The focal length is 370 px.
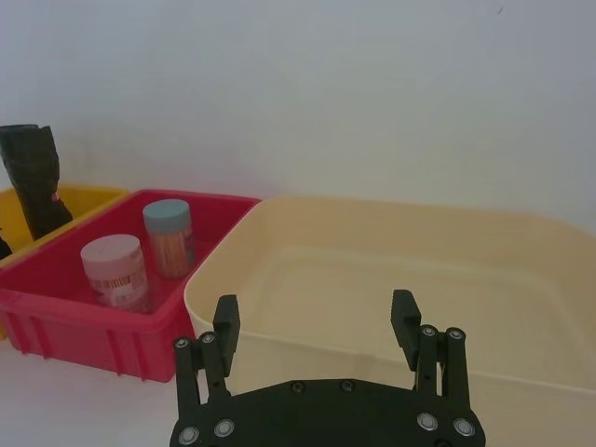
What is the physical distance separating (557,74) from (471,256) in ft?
0.69

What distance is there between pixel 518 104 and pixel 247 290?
34.9 centimetres

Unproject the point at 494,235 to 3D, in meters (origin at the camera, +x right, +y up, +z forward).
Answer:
(0.227, -0.014, 0.424)

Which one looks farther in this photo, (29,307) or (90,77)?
(90,77)

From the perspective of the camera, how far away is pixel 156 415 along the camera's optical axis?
0.897 ft

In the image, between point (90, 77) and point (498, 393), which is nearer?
point (498, 393)

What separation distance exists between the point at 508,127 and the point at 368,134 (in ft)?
0.49

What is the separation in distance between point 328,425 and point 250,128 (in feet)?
1.30

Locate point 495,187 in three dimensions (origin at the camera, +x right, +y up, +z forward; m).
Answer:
(0.227, 0.040, 0.420)

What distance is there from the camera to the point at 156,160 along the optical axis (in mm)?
499

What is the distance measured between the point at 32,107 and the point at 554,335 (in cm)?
69.1

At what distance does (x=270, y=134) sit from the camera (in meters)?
0.45

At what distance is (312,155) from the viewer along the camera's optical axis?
1.476ft

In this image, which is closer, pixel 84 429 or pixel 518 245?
pixel 84 429

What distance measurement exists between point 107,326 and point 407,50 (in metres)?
0.38

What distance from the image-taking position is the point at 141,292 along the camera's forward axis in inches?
13.52

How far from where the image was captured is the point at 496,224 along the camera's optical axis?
1.377 ft

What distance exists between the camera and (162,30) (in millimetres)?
425

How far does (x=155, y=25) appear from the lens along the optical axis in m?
0.42

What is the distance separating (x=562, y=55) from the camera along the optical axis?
35.5cm

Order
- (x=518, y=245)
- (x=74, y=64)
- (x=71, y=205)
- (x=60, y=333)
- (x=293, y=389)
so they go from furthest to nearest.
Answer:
1. (x=71, y=205)
2. (x=74, y=64)
3. (x=518, y=245)
4. (x=60, y=333)
5. (x=293, y=389)

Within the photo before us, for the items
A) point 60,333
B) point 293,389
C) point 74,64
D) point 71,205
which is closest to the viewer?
point 293,389

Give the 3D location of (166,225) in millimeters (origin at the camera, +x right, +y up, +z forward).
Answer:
(-141, -3, 393)
